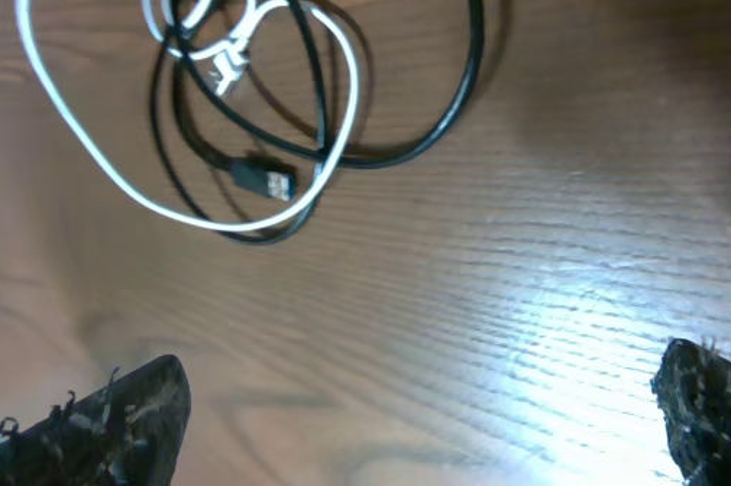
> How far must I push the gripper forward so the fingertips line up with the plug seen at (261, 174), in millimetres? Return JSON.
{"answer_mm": 140}
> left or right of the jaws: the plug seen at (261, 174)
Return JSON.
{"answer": "left"}
